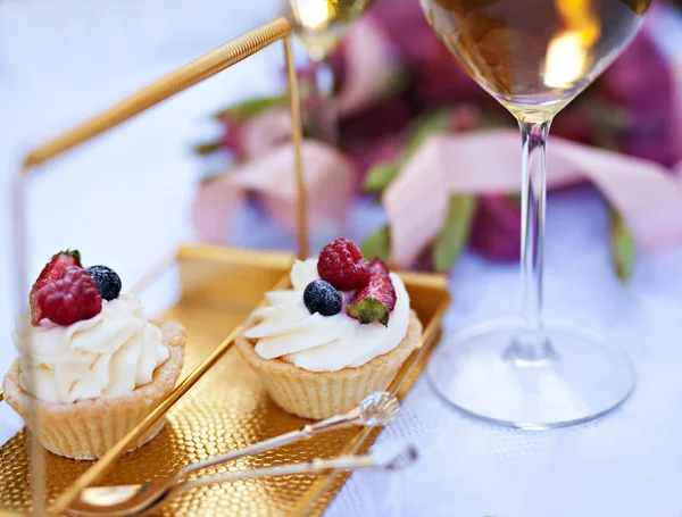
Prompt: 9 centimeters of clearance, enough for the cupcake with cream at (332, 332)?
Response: Yes

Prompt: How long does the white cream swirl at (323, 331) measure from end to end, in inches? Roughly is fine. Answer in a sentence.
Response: The true length of the white cream swirl at (323, 331), not its pixel size, is 2 inches.

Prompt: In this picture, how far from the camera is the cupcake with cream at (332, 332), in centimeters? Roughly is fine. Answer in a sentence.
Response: In this image, the depth of the cupcake with cream at (332, 332) is roughly 43 centimeters.

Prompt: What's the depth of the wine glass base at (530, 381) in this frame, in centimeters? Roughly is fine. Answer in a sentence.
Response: The wine glass base at (530, 381) lies at roughly 47 centimeters from the camera.

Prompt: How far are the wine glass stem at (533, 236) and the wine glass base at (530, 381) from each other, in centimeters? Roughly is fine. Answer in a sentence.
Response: As the crow flies, the wine glass stem at (533, 236) to the wine glass base at (530, 381) is 5 centimeters.

